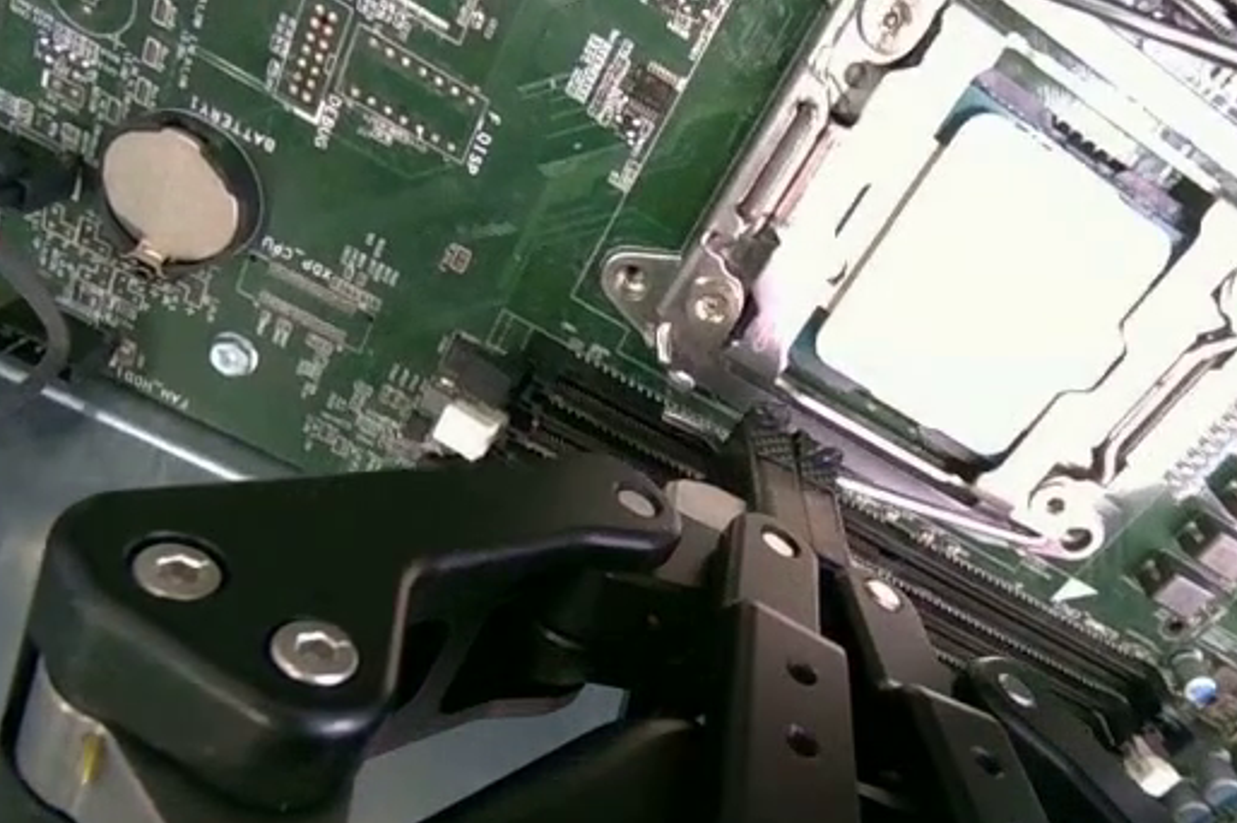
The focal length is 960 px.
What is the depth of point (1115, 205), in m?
0.135
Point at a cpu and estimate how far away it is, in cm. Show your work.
Location: (990, 270)
Edges: (913, 418), (1086, 172)
Size in pixels = sqrt((1086 - 913)^2 + (418 - 172)^2) = 301 px
Actual size: about 4.3 cm
Depth = focal length * actual size / size in pixels = 960 * 4.3 / 301 = 13.7 cm
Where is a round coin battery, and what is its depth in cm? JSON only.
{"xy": [179, 193], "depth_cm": 14.1}
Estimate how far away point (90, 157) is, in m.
0.145
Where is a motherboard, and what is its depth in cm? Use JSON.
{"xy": [415, 167], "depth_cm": 14.4}
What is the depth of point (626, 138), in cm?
14.1
